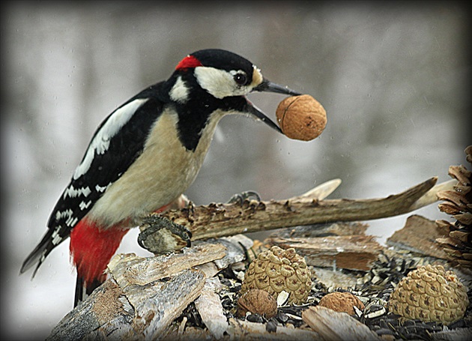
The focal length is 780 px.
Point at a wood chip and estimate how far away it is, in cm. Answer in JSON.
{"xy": [335, 251], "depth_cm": 52.3}
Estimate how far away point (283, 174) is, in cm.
63.0
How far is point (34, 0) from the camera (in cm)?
54.1
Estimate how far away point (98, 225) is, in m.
0.53
